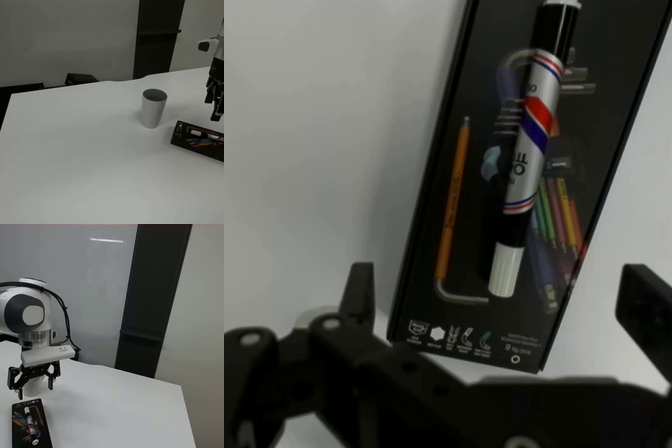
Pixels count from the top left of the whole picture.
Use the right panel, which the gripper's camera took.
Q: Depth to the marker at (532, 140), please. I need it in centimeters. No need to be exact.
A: 22 centimeters
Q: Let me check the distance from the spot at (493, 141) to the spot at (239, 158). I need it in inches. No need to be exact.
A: 6 inches
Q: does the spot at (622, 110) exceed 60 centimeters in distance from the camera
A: no
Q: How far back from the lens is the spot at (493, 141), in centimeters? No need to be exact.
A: 23 centimeters
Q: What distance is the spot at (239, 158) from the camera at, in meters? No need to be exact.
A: 0.26 meters
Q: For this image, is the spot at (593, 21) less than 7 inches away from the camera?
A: no
